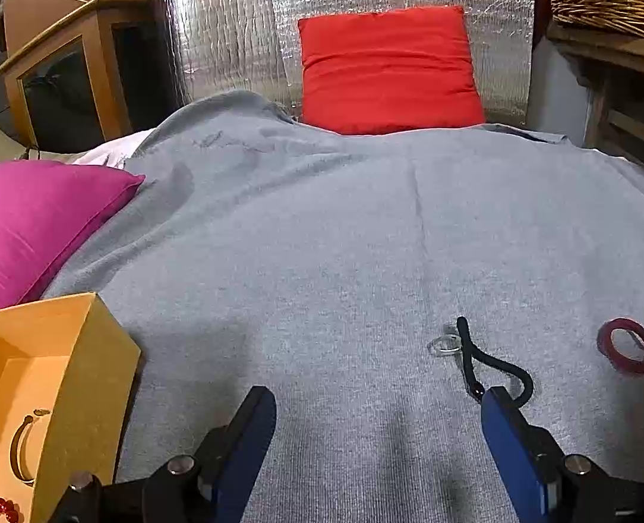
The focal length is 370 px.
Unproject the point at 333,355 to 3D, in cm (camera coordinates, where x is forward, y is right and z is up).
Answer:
(22.8, 0.7, -6.0)

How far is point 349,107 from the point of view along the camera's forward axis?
0.72 metres

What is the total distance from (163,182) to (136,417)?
1.175 ft

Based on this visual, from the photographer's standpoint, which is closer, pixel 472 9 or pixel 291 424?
pixel 291 424

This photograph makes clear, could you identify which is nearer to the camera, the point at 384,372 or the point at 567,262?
the point at 384,372

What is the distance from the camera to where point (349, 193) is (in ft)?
1.37

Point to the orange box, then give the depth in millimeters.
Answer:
(97, 366), 186 millimeters

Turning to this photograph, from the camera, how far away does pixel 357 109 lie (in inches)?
28.16

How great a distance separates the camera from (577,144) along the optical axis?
895 millimetres

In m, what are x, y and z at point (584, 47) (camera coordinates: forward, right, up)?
(0.587, 0.586, 0.537)

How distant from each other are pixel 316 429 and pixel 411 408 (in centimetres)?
5.5

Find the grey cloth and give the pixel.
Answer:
(347,247)

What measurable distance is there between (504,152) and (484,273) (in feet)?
1.08

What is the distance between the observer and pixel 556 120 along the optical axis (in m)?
0.88

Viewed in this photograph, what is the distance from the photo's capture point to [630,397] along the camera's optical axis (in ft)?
0.50

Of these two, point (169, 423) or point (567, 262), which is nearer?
point (169, 423)

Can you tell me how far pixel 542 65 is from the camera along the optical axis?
79.4 cm

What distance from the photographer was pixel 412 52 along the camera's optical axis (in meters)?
0.72

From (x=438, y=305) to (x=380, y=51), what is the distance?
71.1 cm
